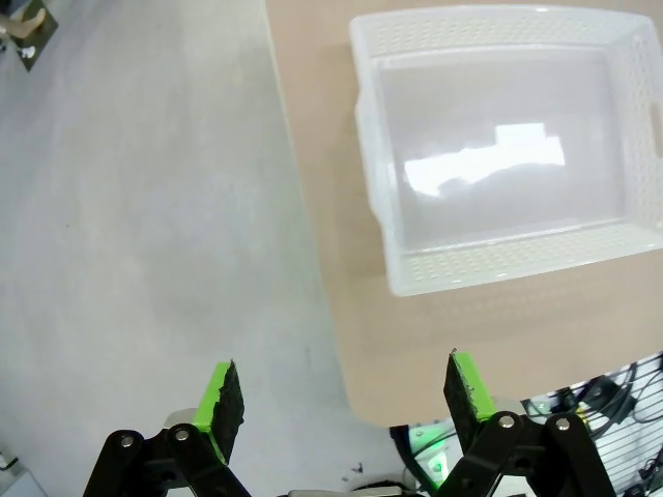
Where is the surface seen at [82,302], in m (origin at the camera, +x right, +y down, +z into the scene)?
(-1.010, 0.194, 1.342)

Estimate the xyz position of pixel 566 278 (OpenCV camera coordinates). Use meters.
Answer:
(0.263, 0.023, 0.350)

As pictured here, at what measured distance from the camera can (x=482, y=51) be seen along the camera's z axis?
295mm

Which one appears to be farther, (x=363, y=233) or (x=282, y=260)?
(x=282, y=260)

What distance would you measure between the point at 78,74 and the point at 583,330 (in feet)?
5.608

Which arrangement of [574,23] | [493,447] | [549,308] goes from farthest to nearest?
1. [549,308]
2. [574,23]
3. [493,447]

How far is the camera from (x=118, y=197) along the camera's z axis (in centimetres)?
124.6

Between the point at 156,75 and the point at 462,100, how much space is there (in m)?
1.219

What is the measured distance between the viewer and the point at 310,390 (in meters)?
1.380

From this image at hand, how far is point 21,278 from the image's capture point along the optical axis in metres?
1.334

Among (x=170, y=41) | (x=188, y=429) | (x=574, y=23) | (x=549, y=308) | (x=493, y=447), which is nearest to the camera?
(x=493, y=447)

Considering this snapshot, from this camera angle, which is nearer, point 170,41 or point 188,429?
point 188,429

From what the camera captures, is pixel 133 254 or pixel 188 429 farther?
pixel 133 254

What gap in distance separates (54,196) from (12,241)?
1.209ft

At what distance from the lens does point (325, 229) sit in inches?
13.61

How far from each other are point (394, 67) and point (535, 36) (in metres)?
0.142

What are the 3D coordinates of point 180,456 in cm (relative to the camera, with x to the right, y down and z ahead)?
(-4.0, 5.6, 9.0)

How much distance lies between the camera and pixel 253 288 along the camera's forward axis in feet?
4.265

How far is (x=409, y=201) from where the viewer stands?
335 millimetres

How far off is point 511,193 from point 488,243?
2.13 inches

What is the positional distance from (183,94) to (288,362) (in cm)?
104.0

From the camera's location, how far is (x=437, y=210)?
1.101ft

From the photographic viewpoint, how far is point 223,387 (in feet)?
0.405
